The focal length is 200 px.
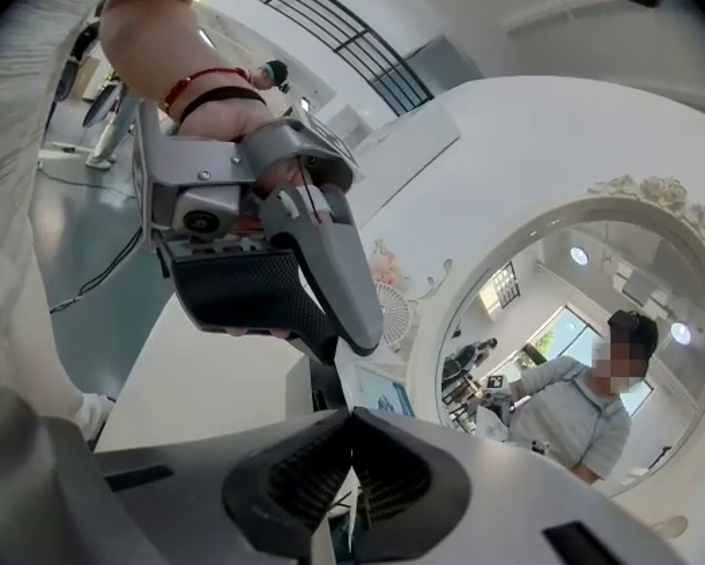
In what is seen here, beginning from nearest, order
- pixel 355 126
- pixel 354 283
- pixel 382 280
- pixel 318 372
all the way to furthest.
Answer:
pixel 354 283
pixel 318 372
pixel 382 280
pixel 355 126

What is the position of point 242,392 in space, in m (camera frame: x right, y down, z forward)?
(-0.183, 0.177, 0.281)

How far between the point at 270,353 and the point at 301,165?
0.385 meters

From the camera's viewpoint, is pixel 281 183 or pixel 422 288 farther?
pixel 422 288

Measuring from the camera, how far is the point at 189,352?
262 millimetres

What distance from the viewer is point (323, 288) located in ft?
0.384

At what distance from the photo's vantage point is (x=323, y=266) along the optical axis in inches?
4.63

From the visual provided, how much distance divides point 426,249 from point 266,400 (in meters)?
0.580

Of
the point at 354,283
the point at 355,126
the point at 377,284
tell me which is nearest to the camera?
the point at 354,283

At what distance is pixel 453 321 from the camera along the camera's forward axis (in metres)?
0.401

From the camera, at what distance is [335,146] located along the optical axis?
0.141 metres

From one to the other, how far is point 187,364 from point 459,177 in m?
1.020

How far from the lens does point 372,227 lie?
1058 mm

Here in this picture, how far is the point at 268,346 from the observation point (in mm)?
413

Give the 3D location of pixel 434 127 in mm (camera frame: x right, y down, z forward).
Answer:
(449, -878, 977)

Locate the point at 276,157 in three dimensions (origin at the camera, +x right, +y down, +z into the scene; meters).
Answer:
(-0.046, -0.078, 0.114)

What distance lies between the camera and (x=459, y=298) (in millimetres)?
403

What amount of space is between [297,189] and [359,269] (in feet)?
0.211

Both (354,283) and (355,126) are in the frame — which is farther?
(355,126)

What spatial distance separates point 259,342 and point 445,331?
393 millimetres

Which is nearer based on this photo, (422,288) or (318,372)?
(318,372)

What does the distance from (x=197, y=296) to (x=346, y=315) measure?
0.324 feet

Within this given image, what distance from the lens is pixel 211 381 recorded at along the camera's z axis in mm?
254
